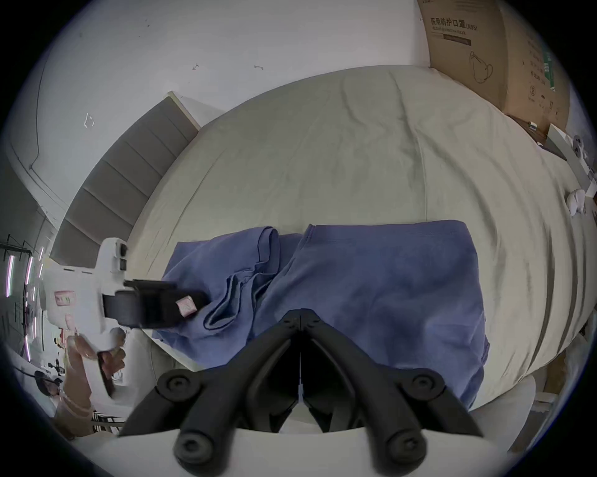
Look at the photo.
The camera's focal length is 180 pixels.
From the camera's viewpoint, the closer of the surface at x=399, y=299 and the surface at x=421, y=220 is the surface at x=399, y=299.
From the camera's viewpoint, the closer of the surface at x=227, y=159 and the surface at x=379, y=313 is the surface at x=379, y=313.
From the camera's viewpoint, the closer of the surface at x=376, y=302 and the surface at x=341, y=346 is the surface at x=341, y=346.
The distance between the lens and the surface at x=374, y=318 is fourteen centimetres.
